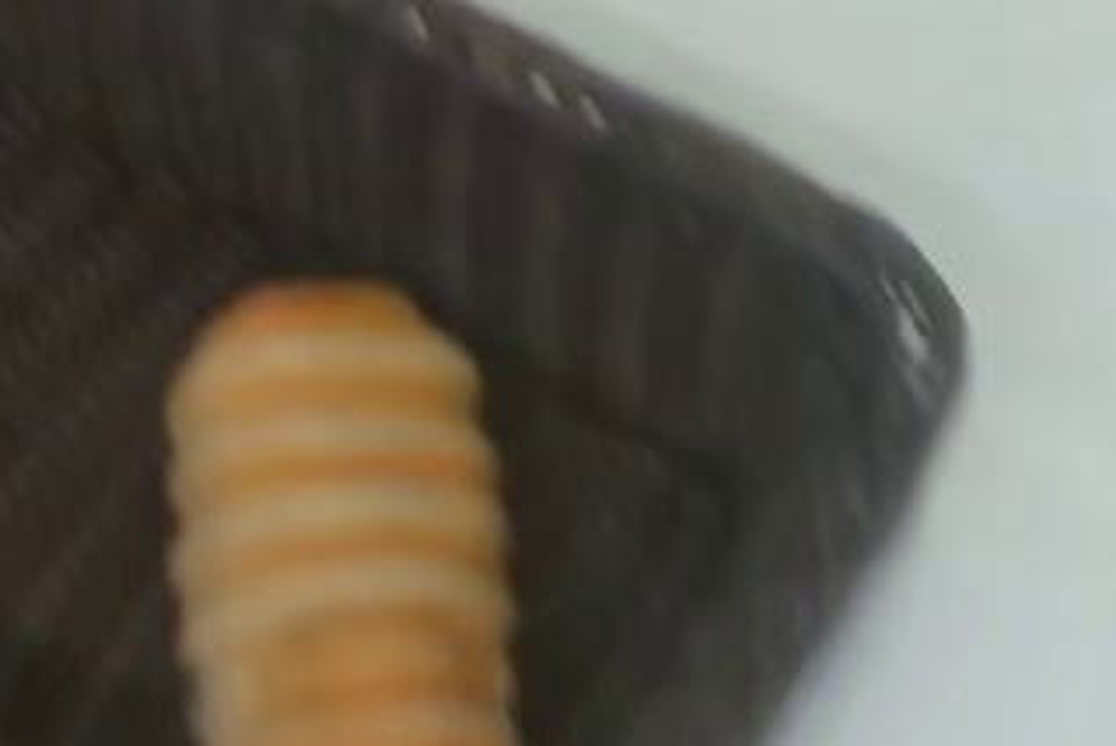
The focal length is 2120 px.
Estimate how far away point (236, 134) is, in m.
0.463
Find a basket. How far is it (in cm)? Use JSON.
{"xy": [736, 288], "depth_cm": 41.2}
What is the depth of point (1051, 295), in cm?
50.4
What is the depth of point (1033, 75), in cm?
52.9
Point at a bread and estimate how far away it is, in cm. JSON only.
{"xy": [341, 607], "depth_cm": 39.5}
